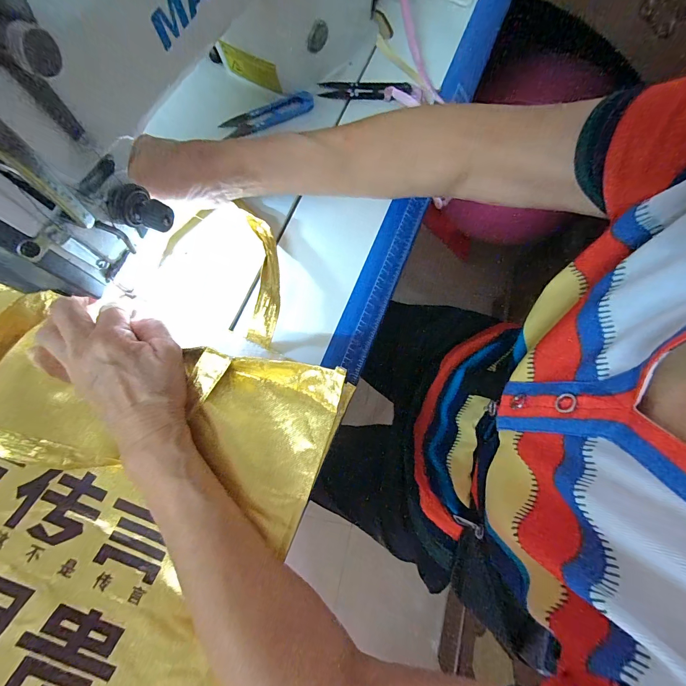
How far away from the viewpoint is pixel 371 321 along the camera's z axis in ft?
1.08

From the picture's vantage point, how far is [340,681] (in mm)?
180

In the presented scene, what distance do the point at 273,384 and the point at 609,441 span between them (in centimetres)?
23.8

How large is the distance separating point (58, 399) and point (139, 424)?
9.9 centimetres

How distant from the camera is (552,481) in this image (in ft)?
0.70

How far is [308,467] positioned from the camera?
26.8 centimetres

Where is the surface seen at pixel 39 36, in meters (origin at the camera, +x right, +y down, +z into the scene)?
(-0.118, -0.119, 0.128)

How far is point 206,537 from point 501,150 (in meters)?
0.35

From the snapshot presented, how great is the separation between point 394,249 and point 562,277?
6.05 inches

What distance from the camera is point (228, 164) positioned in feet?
0.85

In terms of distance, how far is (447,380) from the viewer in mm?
403

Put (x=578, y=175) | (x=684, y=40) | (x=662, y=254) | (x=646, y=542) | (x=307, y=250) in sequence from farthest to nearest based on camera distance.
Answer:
(x=684, y=40)
(x=307, y=250)
(x=578, y=175)
(x=662, y=254)
(x=646, y=542)

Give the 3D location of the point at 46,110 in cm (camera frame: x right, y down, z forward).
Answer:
(-12.6, -9.8, 14.0)

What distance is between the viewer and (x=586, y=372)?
0.23 meters

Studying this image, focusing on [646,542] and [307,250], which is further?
[307,250]

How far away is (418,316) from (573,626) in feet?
1.39

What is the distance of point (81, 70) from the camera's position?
144 mm

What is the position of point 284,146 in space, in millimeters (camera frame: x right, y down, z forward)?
(-47, -159, 266)

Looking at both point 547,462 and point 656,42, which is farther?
point 656,42

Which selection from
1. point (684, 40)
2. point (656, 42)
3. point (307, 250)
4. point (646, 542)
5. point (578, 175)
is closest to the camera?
point (646, 542)

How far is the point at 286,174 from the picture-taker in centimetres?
27.9

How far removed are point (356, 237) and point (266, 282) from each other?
10.5 centimetres

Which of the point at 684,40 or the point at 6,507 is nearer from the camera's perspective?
the point at 6,507
